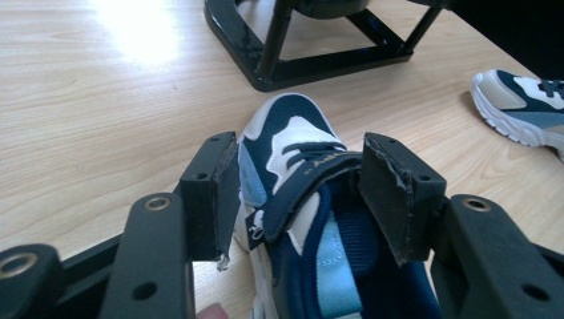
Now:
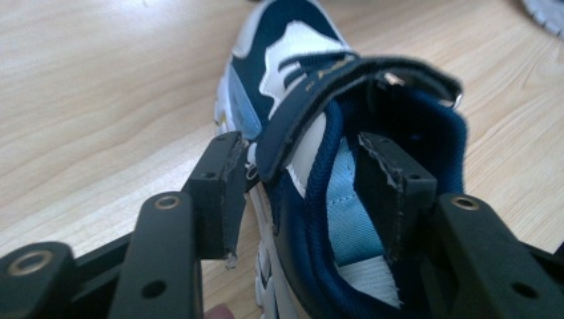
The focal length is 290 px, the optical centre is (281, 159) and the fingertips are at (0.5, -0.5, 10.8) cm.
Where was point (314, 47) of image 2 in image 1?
[311, 137]
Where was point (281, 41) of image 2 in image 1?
[285, 131]
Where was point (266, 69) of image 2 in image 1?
[272, 151]
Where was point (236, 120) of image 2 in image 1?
[245, 189]
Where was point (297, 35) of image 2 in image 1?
[298, 127]
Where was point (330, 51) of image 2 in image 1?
[323, 141]
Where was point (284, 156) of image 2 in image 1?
[286, 223]
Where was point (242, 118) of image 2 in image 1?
[250, 189]
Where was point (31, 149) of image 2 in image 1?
[66, 199]
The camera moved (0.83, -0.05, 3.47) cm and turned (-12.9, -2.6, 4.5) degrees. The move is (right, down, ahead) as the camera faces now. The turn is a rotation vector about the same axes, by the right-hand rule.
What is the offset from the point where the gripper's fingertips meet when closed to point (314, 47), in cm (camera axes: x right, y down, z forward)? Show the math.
Same point in image 1: (311, 137)
Lens distortion: small
Without the rotation = (311, 137) rotated by (12.9, 2.6, -4.5) degrees = (322, 66)
Parallax in y = 66 - 47 = 19 px
Pixels from centre = 66 - 159 = -93 px
Depth = (focal length * move down - pixels from centre * move ahead) / parallax = (290 * (-0.05) - (-93) * 3.47) / 19 = (-14.5 - (-322.71)) / 19 = 308.21 / 19 = 16.2 cm
Right of the camera = (x - centre x) * depth / focal length = (314 - 281) * 16.2 / 290 = 1.8 cm
Down from the camera = (y - centre y) * depth / focal length = (47 - 159) * 16.2 / 290 = -6.3 cm
Offset = (right, down, depth) - fingertips = (1.8, -6.3, 16.2) - (0.5, -0.5, 10.8) = (1.3, -5.8, 5.4) cm
If I closed now, would that point be between the fingertips? no
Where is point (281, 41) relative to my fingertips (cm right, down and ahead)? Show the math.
Same point in image 1: (285, 131)
Lens distortion: small
Without the rotation = (285, 131) rotated by (12.9, 2.6, -4.5) degrees = (294, 62)
Parallax in y = 62 - 41 = 21 px
Pixels from centre = 62 - 159 = -97 px
Depth = (focal length * move down - pixels from centre * move ahead) / parallax = (290 * (-0.05) - (-97) * 3.47) / 21 = (-14.5 - (-336.59)) / 21 = 322.09 / 21 = 15.3 cm
Right of the camera = (x - centre x) * depth / focal length = (281 - 281) * 15.3 / 290 = 0.0 cm
Down from the camera = (y - centre y) * depth / focal length = (41 - 159) * 15.3 / 290 = -6.2 cm
Offset = (right, down, depth) - fingertips = (0.0, -6.2, 15.3) - (0.5, -0.5, 10.8) = (-0.5, -5.7, 4.5) cm
If I closed now, would that point be between the fingertips? no
